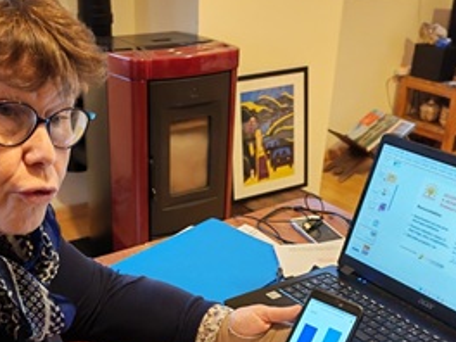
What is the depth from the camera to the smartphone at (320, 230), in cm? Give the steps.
Opposite edges: (290, 220), (343, 237)
Physical span parallel to the image plane ~ 11.1 cm
Span in pixels = sqrt((343 - 290)**2 + (237 - 220)**2) = 56 px
Focal length ~ 690 px
Depth = focal length * physical span / span in pixels = 690 * 11.1 / 56 = 136.8 cm
